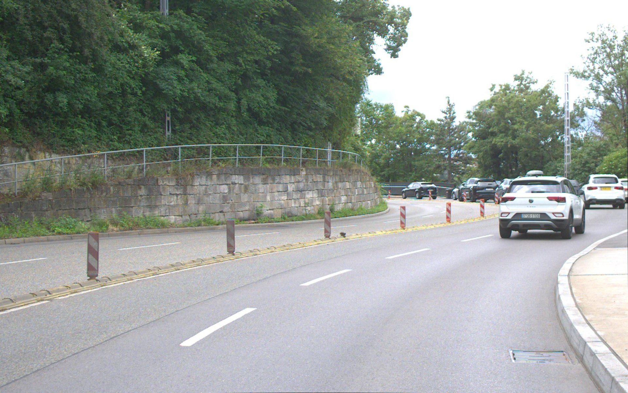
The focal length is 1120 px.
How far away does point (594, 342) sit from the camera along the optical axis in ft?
31.5

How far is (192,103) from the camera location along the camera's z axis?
3768 centimetres

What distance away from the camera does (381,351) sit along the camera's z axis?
10123 millimetres

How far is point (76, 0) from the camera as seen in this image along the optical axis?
1250 inches

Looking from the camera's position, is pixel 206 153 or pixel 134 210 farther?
pixel 206 153

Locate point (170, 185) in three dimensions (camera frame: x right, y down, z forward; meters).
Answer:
(-4.21, -0.22, 33.34)

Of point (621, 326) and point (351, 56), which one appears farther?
point (351, 56)

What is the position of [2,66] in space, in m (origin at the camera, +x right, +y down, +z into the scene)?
(-7.82, -3.16, 28.33)

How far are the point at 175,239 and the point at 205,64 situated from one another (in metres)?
12.1

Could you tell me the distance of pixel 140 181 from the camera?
3196 centimetres

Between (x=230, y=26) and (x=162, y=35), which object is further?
(x=230, y=26)

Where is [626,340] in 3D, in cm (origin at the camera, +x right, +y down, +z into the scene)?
(273, 127, 972)

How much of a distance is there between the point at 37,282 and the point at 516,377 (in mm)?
9103

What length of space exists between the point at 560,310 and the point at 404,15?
41.2 m

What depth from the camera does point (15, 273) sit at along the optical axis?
1743 cm

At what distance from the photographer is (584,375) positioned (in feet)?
29.6

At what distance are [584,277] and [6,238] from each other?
14234 mm

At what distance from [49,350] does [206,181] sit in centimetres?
2549

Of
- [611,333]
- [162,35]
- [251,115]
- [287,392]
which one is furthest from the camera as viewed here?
[251,115]

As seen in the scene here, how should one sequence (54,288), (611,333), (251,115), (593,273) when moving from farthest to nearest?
(251,115) → (593,273) → (54,288) → (611,333)

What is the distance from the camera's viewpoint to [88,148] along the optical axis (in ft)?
106

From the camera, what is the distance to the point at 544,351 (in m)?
10.4

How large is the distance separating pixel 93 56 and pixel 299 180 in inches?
470
